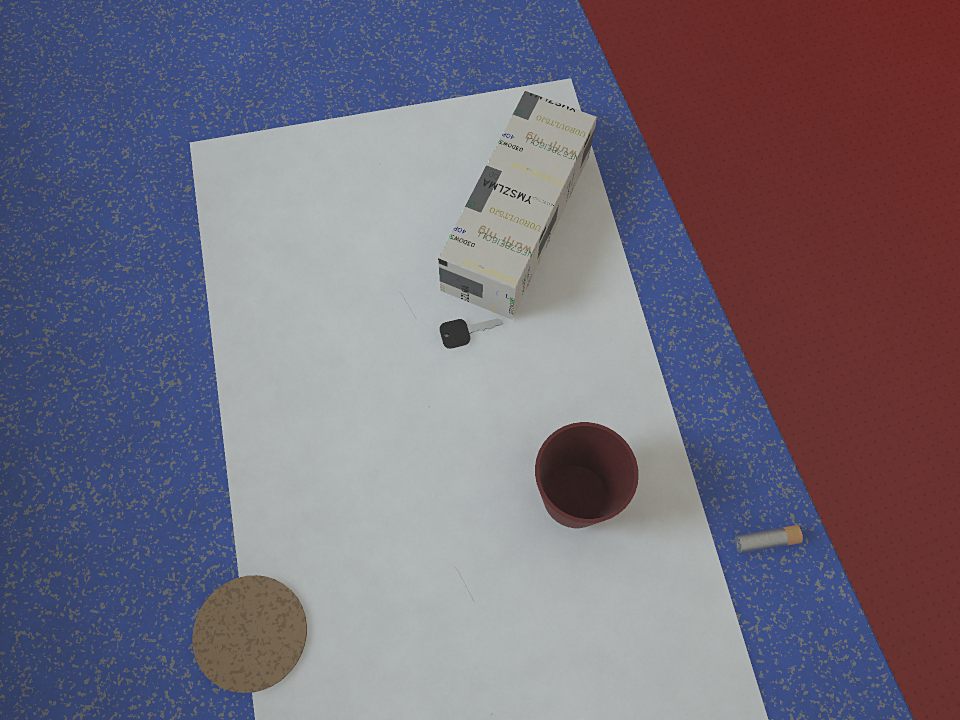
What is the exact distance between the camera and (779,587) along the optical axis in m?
0.704

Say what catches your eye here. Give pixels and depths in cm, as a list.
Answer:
- key (463, 331): 77.6 cm
- coaster (249, 634): 68.2 cm

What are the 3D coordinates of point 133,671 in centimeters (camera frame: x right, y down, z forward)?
(-25.9, 23.3, 67.6)

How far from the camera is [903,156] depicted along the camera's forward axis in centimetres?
170.4

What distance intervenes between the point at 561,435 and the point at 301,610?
0.239 metres

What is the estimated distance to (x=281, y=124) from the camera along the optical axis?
0.859m

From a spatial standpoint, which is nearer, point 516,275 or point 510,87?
point 516,275

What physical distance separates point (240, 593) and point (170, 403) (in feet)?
0.566

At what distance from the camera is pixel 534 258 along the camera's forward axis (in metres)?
0.763

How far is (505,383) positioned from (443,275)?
10.5 centimetres

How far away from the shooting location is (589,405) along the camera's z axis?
756mm

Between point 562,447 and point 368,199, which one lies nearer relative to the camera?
point 562,447

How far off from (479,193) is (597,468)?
0.248 metres

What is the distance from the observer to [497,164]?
77.0cm

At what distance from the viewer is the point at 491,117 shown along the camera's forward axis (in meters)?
0.863

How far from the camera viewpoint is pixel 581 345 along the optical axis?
2.547 feet

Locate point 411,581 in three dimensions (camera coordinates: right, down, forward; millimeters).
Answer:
(-53, 172, 701)

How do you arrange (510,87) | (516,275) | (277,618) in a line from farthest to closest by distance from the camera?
(510,87), (516,275), (277,618)
